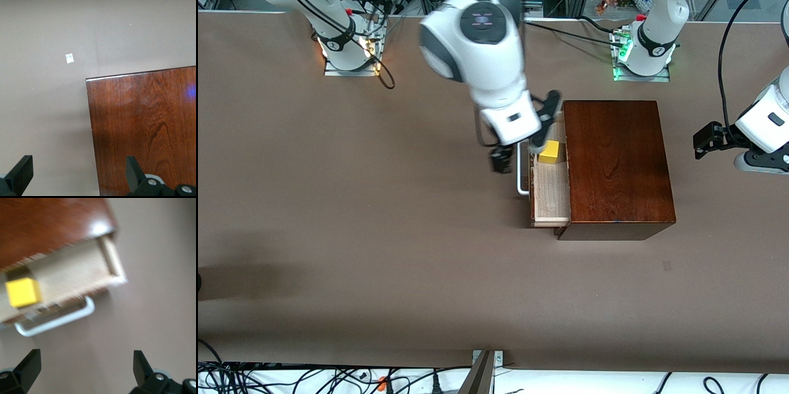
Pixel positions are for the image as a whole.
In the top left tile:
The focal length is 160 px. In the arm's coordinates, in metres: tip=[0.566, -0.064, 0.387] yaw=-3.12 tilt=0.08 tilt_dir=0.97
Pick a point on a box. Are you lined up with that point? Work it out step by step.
Box: at (149, 131)
Where the gripper would land: (88, 115)
Error right in the image ≈ 0.133 m
Error up in the image ≈ -0.038 m
Image right, in the arm's axes = (cos(yaw), sin(yaw)) = (cos(-3.12), sin(-3.12)) = (-1.000, -0.022)
Image up, in the arm's axes = (-sin(yaw), cos(yaw)) = (0.022, -1.000)
Move = error right × image right + error up × image up = 0.133 × (-1.000, -0.022) + (-0.038) × (0.022, -1.000) = (-0.134, 0.035) m
New position = tip + move = (0.566, -0.064) + (-0.134, 0.035) = (0.432, -0.029) m
Length of the move = √((-0.134)² + 0.035²) = 0.138 m
Lined up (within 0.02 m)? 0.138 ≥ 0.02, so no
